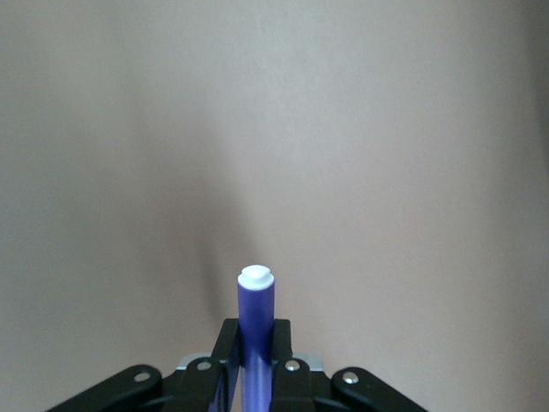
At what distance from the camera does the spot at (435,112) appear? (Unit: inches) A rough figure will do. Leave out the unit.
14

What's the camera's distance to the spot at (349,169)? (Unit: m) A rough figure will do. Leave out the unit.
0.36

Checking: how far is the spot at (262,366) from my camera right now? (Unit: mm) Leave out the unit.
152

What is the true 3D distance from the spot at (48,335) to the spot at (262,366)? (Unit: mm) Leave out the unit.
322

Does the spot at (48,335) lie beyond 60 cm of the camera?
no

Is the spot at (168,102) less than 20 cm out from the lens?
no

